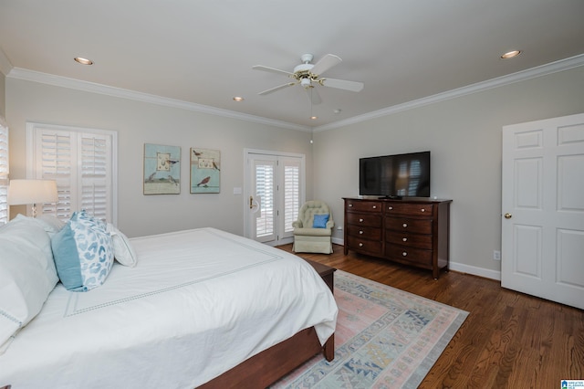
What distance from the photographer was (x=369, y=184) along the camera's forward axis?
4.50 metres

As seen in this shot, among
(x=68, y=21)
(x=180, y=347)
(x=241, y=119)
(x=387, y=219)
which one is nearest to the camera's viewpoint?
(x=180, y=347)

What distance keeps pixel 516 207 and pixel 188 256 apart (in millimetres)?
3670

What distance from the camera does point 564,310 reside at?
2523 millimetres

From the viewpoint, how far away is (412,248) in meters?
3.61

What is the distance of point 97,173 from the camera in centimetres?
331

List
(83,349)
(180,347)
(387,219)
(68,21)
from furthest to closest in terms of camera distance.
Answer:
(387,219) → (68,21) → (180,347) → (83,349)

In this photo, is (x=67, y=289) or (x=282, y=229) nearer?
(x=67, y=289)

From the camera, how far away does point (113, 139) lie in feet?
11.2

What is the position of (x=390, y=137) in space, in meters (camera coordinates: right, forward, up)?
(1.73, 4.39, 1.01)

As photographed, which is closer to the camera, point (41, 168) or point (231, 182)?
point (41, 168)

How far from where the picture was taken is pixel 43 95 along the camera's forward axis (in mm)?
2977

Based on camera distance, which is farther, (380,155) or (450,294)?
(380,155)

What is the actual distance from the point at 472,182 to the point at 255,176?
11.6 feet

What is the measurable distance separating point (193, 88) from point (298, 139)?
264 centimetres

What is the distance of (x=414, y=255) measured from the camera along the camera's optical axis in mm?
3586

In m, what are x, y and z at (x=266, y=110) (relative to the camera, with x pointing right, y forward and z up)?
(-0.44, 4.36, 1.48)

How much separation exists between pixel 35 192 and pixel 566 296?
5464 millimetres

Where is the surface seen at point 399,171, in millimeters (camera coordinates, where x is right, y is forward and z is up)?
(1745, 4039, 379)

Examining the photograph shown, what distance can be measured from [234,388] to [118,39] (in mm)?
2938

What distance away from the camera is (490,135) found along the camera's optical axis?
334 cm

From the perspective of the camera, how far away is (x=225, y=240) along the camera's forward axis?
2457 mm

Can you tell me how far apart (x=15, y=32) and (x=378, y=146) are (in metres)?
4.69
